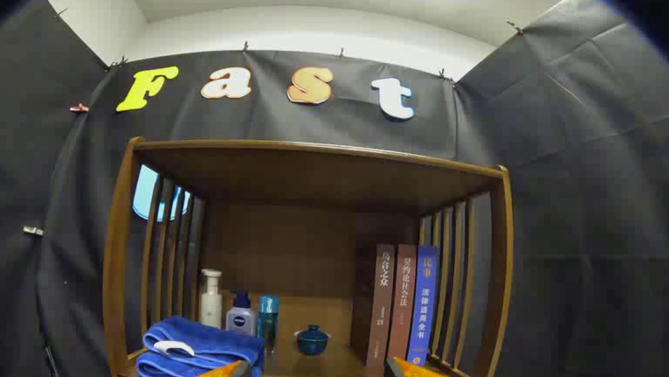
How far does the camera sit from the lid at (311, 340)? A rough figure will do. 48 cm
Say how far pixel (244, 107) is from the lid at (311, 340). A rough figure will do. 103 cm
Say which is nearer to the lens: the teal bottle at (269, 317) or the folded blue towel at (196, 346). The folded blue towel
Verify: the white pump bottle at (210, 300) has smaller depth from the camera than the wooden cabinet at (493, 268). No
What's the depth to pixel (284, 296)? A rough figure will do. 61 cm
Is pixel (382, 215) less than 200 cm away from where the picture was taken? Yes
